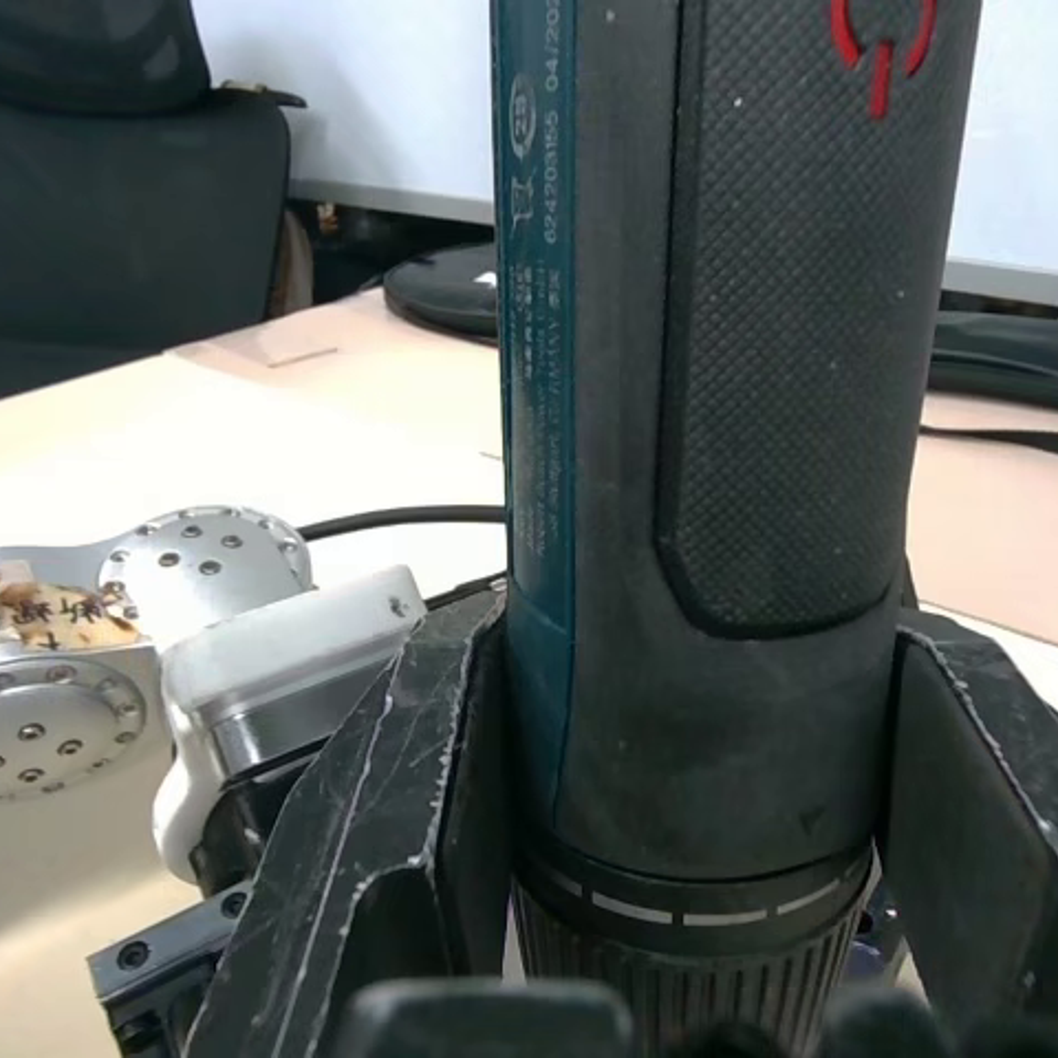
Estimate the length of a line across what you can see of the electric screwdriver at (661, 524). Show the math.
True size: about 3.3 cm
Opposite edges: (510, 524), (904, 524)
Apparent size = 904 - 510 = 394 px
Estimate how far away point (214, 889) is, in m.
0.157
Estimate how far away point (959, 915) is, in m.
0.069
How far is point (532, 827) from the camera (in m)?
0.080
